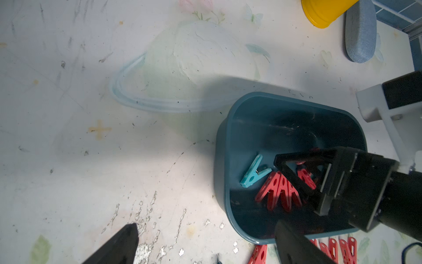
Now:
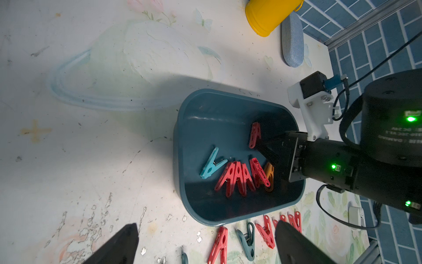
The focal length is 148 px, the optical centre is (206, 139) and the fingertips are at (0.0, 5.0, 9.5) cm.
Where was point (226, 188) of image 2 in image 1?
[267, 200]
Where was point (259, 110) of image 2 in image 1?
[314, 115]
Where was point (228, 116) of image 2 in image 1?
[275, 121]
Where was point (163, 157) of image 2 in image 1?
[205, 161]
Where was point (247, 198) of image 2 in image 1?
[292, 214]
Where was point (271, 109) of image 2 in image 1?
[330, 115]
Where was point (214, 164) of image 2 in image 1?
[257, 172]
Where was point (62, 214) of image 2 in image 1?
[115, 205]
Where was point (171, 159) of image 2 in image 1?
[213, 163]
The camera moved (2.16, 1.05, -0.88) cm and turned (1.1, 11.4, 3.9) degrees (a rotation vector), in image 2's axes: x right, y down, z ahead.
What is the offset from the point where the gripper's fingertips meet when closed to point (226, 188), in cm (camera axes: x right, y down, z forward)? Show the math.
In image 1: (267, 200)
Lens distortion: small
Without the rotation = (267, 200) rotated by (-1.1, -11.4, -3.9) degrees = (239, 196)
Shift in x = 239 − 226 = 13 px
Pixels from centre = 239 − 206 = 33 px
Depth = (focal length × move right − pixels from centre × move ahead) / shift = (148 × 2.16 − 33 × (-0.88)) / 13 = (319.68 − (-29.04)) / 13 = 348.72 / 13 = 26.8 cm
Right of the camera ≈ 3.5 cm
Down from the camera ≈ 8.3 cm
Offset = (right, down, depth) − fingertips = (3.5, 8.3, 26.8) − (0.0, 5.0, 9.5) = (3.5, 3.3, 17.3) cm
If I closed now, would that point be between the fingertips? no
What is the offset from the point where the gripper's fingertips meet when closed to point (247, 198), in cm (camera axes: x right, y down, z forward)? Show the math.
In image 1: (292, 214)
Lens distortion: small
Without the rotation = (292, 214) rotated by (-1.1, -11.4, -3.9) degrees = (261, 206)
Shift in x = 261 − 247 = 14 px
Pixels from centre = 261 − 206 = 55 px
Depth = (focal length × move right − pixels from centre × move ahead) / shift = (148 × 2.16 − 55 × (-0.88)) / 14 = (319.68 − (-48.4)) / 14 = 368.08 / 14 = 26.3 cm
Right of the camera ≈ 7.3 cm
Down from the camera ≈ 9.8 cm
Offset = (right, down, depth) − fingertips = (7.3, 9.8, 26.3) − (0.0, 5.0, 9.5) = (7.3, 4.8, 16.8) cm
If I closed now, would that point be between the fingertips? no
